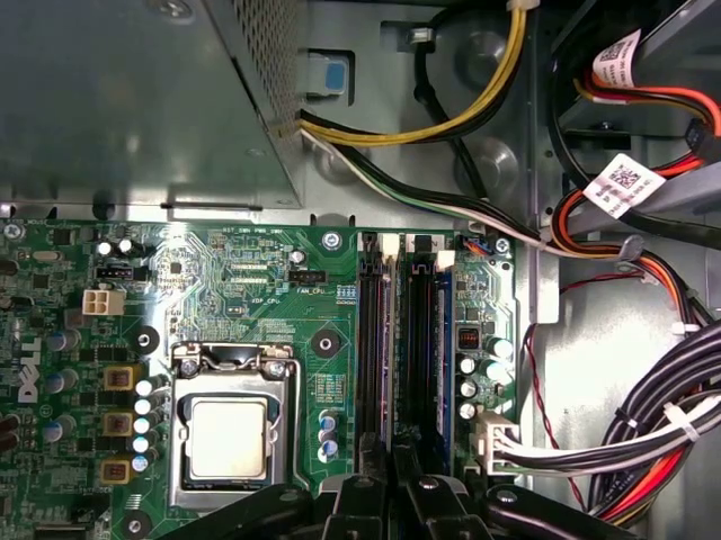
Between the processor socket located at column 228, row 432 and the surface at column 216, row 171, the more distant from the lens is the processor socket located at column 228, row 432.
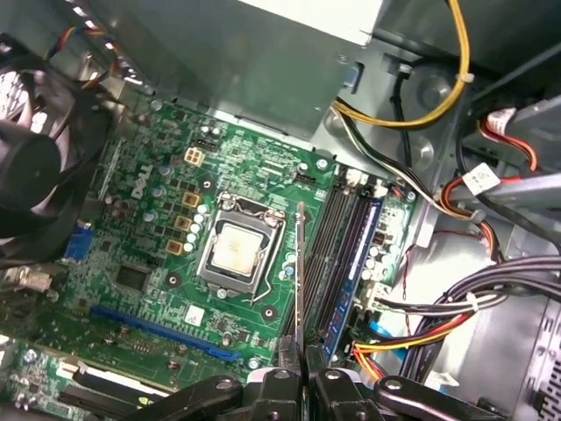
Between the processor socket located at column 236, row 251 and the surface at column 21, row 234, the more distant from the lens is the processor socket located at column 236, row 251.
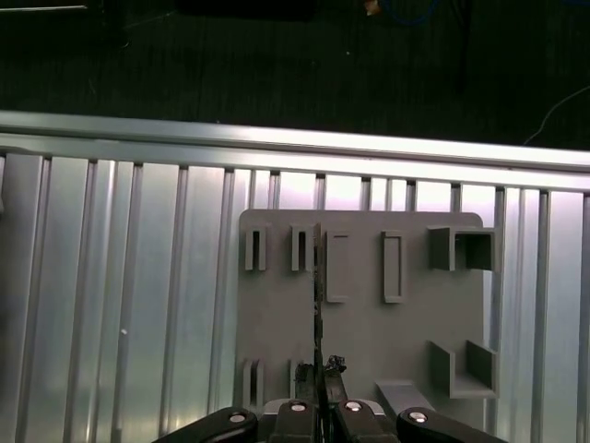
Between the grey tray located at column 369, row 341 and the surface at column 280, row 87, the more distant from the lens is the surface at column 280, row 87.
